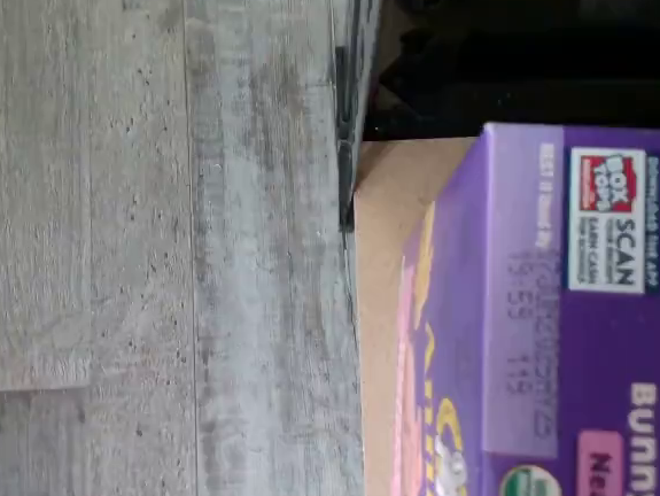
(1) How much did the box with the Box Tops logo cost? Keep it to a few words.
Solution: Can't tell from the photo
(2) Depth reading at the grey floor at 152,257 in inches?
Solution: 16
(3) I want to know how far the point at 121,124 is from the grey floor at 152,257. Report lengths in inches.
Solution: 3
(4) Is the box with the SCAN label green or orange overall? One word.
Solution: Purple
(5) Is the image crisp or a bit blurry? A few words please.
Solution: A bit soft and blurry
